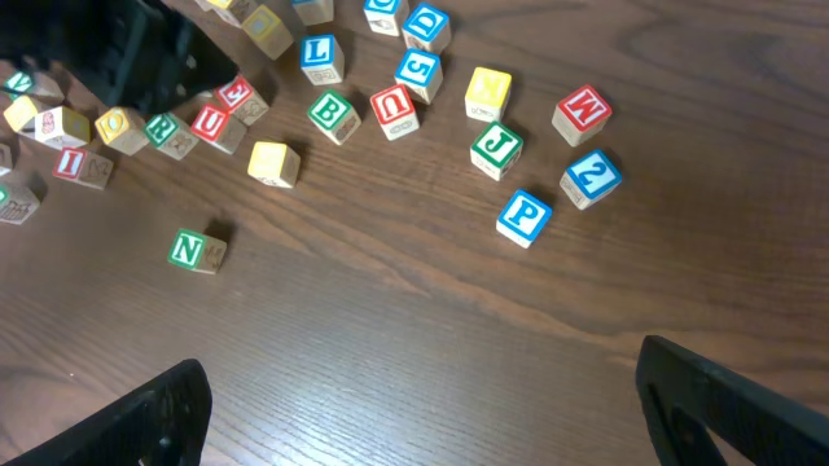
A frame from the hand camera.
If a scanner moves across this frame right to left, which of the yellow block @ column 487, row 92 or the blank yellow cube @ column 119, row 124 gets scanned earlier?
the yellow block
To slide the yellow-faced cube @ column 275, row 161 away from the centre of the photo, which side of it should you push on, right or left?
right
Copying the photo's arrangement of the blank yellow cube @ column 119, row 124 and the yellow-faced cube @ column 275, row 161 onto a shelf, which side would the yellow-faced cube @ column 275, row 161 occupy, right or left?
right
